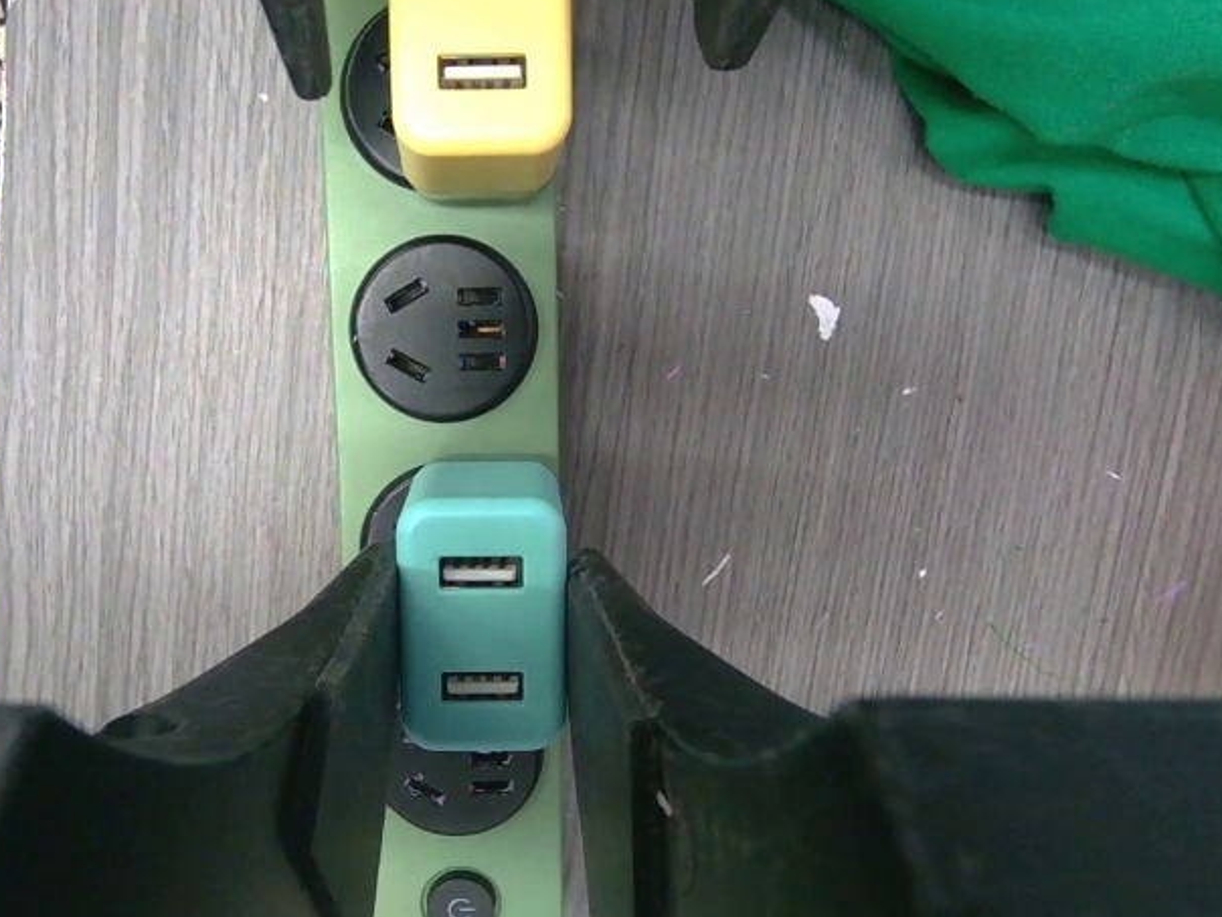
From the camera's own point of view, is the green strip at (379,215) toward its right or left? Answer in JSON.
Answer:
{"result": "left"}
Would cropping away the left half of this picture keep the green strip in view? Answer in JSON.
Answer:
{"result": "no"}
